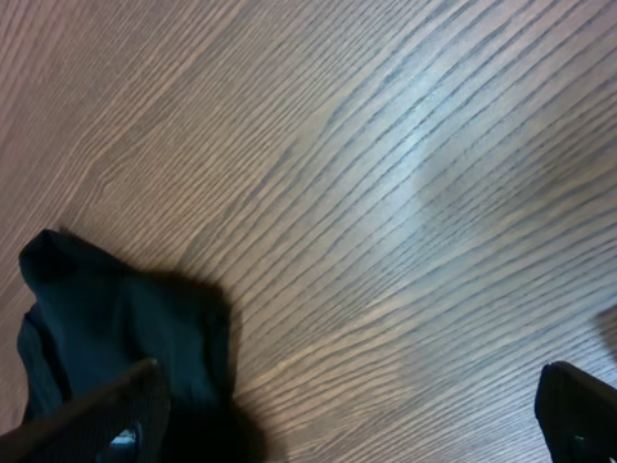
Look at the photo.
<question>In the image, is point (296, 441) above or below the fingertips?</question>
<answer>below</answer>
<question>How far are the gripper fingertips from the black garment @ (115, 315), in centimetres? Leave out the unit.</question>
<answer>32.5</answer>
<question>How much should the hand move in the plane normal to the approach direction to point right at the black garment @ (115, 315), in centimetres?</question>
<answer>20.1 left; 13.9 down</answer>
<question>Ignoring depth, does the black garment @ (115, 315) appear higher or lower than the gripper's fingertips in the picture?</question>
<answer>higher</answer>
